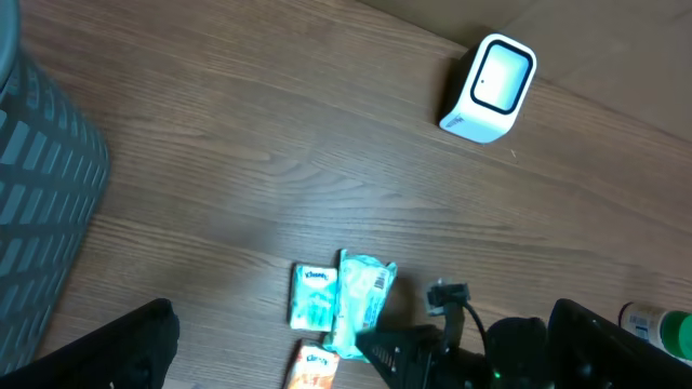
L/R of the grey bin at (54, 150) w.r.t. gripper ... Left
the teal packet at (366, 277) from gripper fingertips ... 35.6 cm
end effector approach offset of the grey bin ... 17.5 cm
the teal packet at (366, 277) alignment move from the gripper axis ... 2.3 cm right / 21.6 cm down
